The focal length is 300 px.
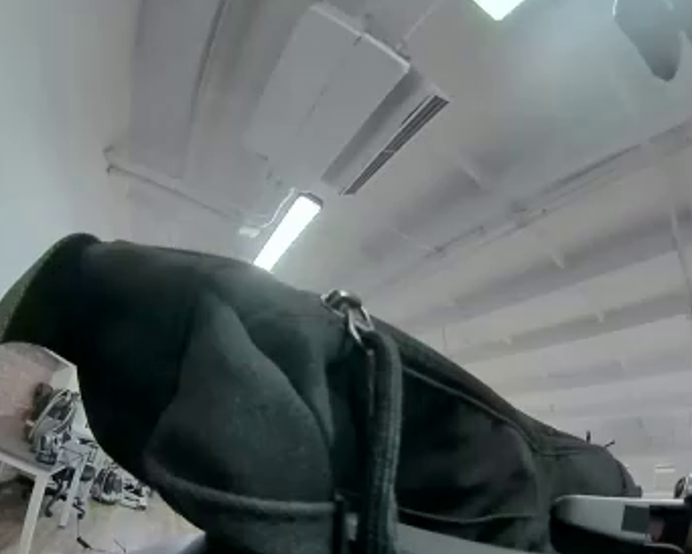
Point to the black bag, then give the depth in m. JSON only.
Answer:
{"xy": [256, 398], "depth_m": 0.073}

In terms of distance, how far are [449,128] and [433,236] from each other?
1.058m

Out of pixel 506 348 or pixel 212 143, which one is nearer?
pixel 212 143

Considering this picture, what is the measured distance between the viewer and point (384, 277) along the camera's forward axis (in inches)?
137.48

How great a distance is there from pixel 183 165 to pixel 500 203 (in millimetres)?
2548

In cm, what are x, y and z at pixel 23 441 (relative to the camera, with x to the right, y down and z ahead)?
(-185.5, 81.7, 100.6)

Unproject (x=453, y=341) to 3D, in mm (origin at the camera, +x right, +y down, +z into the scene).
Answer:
(1577, 884, 4372)

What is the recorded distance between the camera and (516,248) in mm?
2931

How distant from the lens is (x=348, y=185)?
1928 mm

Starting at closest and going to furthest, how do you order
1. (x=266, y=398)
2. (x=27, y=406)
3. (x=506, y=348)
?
(x=266, y=398) < (x=27, y=406) < (x=506, y=348)

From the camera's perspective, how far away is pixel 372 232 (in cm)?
306.2

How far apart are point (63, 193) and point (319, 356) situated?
2.238 metres

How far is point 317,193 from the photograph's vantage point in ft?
7.332

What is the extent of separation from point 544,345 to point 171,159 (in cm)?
474.9

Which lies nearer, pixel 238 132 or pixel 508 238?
pixel 238 132

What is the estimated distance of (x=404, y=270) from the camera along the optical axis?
10.922 feet

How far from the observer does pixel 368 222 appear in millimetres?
2963

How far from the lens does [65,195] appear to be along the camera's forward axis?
1.487m
